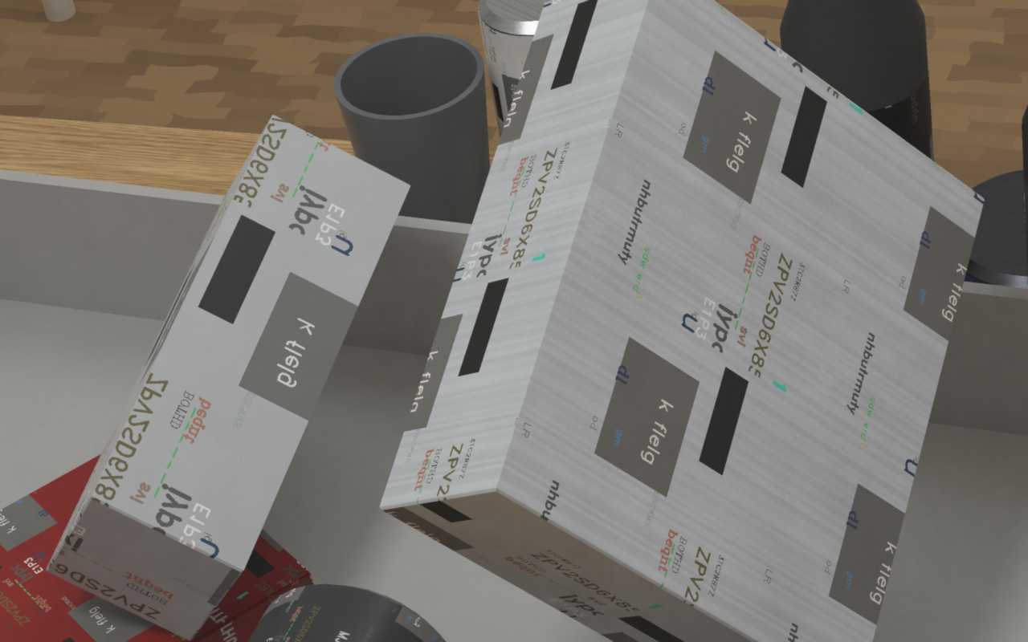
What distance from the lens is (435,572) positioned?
124.7 cm

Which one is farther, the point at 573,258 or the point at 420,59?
the point at 420,59

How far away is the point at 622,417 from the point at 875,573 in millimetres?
123

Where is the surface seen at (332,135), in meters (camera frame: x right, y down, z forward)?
(-0.158, -0.162, 2.684)

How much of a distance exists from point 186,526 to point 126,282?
0.911 feet

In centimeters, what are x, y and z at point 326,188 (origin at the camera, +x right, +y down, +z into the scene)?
(-7.5, -5.3, 123.2)

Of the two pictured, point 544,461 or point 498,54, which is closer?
point 544,461

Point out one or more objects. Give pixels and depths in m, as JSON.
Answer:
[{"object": "cup", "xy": [424, 140], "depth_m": 1.325}]

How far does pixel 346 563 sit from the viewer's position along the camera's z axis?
1.258m

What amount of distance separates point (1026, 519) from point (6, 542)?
413mm

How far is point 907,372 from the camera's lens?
1097 millimetres

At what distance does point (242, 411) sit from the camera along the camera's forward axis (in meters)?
1.171

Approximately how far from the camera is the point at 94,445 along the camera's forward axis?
1340 millimetres

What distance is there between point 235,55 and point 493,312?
1.814 metres

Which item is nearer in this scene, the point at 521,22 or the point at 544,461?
the point at 544,461

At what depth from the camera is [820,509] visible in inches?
41.75

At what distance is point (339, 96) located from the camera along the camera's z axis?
133.6 cm

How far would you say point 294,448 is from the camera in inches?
46.14
